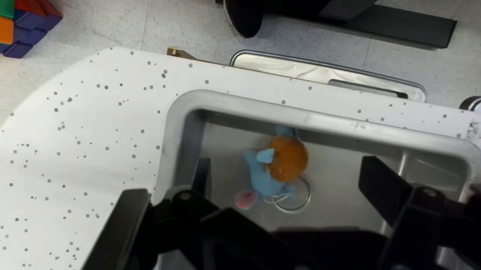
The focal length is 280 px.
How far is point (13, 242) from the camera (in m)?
0.24
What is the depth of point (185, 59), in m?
0.21
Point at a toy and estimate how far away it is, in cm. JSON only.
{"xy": [278, 163], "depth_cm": 25.6}
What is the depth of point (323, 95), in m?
0.21
